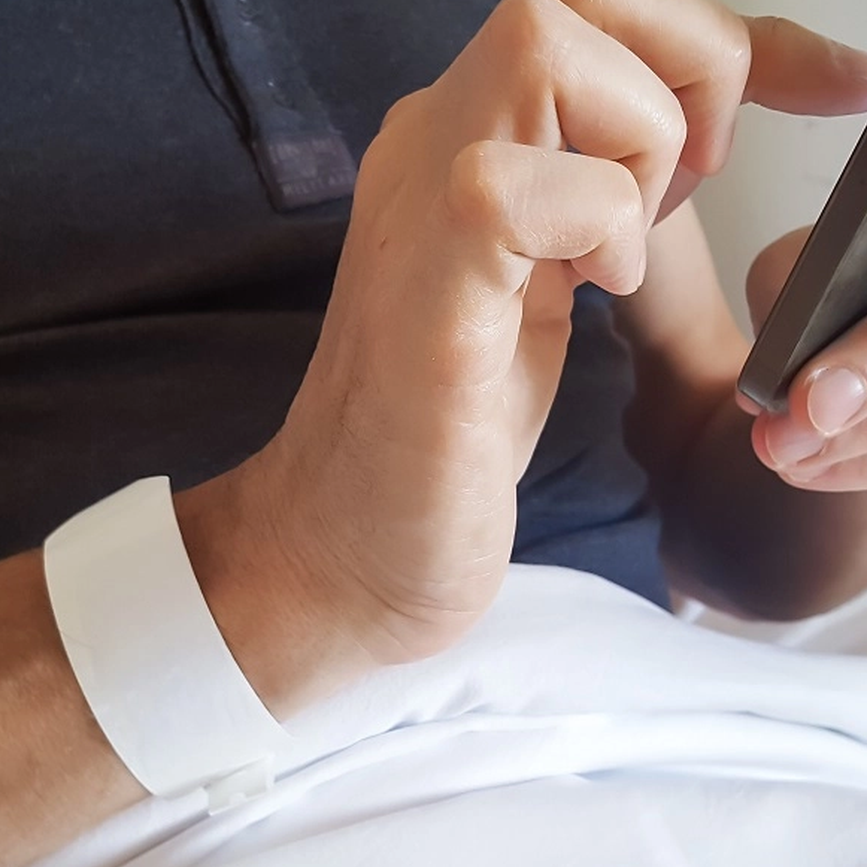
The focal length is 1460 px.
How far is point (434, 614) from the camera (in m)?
0.270
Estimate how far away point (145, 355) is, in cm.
36.0
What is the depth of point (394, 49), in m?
0.402
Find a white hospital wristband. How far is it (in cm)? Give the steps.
Location: (155, 652)
Opposite edges: (87, 509), (230, 803)
Apparent span = √((230 - 87)² + (803 - 509)²) = 327 px
Actual span ≈ 6.1 cm
Depth = focal length · actual span / apparent span = 1460 · 6.1 / 327 = 27.2 cm
